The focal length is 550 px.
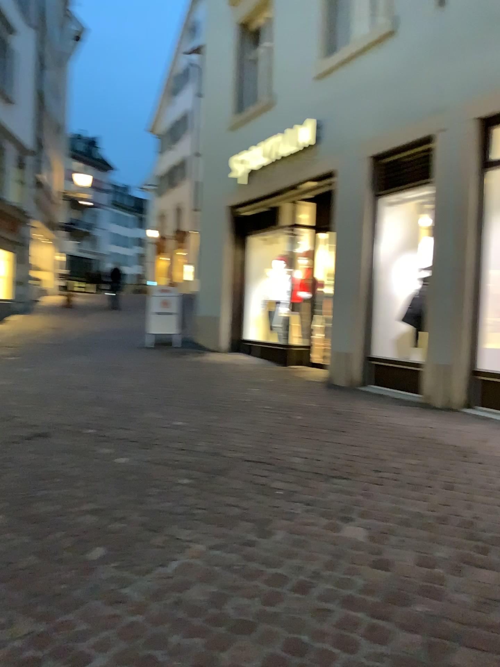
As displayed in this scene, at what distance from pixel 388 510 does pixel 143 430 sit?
2.30 meters

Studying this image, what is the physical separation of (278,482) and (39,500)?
1393mm

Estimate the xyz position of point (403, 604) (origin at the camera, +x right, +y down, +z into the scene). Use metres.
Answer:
(0.58, 1.04, 2.08)

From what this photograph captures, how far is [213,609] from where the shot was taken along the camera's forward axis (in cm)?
210

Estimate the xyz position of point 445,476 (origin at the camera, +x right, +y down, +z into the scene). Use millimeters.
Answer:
(1164, 893, 3279)

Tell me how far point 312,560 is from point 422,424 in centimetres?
236

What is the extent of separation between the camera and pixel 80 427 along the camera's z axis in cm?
464

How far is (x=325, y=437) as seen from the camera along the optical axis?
414cm

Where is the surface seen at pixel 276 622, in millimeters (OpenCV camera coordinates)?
(98, 1077, 2010)

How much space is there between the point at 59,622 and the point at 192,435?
7.58 feet

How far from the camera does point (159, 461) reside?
12.3 feet

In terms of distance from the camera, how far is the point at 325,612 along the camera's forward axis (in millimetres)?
2051

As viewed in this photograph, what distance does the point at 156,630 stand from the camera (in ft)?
6.55

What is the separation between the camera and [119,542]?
104 inches

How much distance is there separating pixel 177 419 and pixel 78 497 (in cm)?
166

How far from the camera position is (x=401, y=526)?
106 inches

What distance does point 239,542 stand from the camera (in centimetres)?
261
